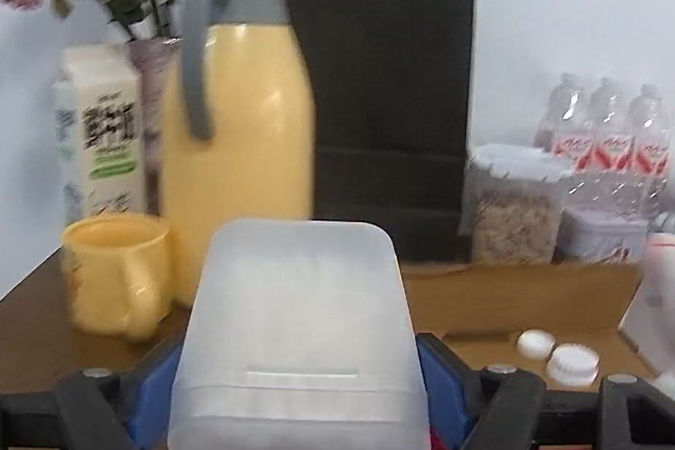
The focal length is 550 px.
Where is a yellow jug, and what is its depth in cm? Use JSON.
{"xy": [237, 103], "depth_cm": 43.5}
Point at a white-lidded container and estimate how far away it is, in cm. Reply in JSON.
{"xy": [299, 385], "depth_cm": 11.5}
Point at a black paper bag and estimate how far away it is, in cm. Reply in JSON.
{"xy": [385, 37], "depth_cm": 55.5}
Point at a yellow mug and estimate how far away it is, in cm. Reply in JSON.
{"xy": [114, 254], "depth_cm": 41.4}
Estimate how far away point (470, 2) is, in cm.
52.5
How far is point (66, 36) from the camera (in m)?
0.670
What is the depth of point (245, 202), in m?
0.458
